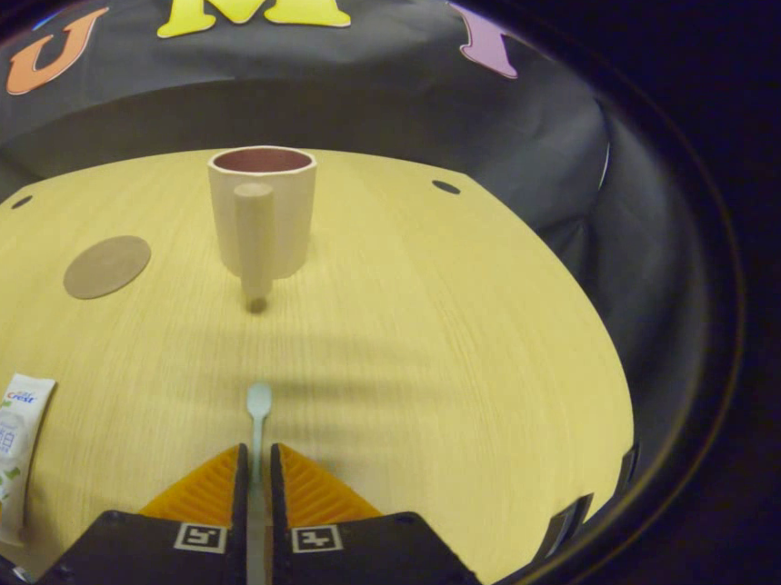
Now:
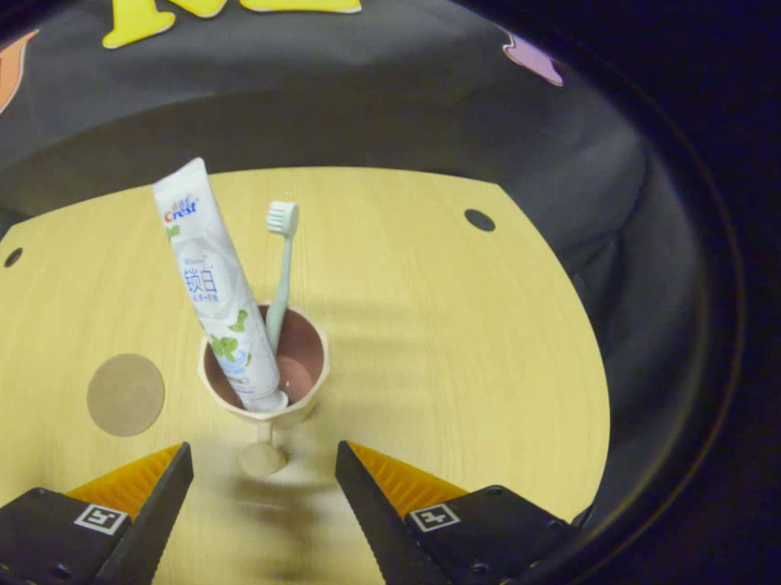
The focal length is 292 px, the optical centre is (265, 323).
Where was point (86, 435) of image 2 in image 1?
[48, 308]
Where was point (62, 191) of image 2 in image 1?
[81, 154]
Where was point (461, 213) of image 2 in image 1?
[430, 182]
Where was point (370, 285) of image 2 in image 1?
[347, 205]
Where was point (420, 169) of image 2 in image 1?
[393, 155]
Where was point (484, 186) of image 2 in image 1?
[449, 172]
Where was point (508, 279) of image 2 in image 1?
[474, 219]
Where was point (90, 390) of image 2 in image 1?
[70, 267]
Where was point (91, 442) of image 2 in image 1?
[49, 316]
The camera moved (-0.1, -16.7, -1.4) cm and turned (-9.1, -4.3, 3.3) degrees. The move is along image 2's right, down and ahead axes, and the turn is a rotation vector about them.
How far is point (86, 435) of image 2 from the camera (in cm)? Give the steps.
Match in image 1: (48, 308)
Lens distortion: too large to triangulate
Estimated depth ≈ 23.3 cm
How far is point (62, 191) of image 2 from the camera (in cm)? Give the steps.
Match in image 1: (81, 154)
Lens distortion: too large to triangulate
Estimated depth ≈ 40.1 cm
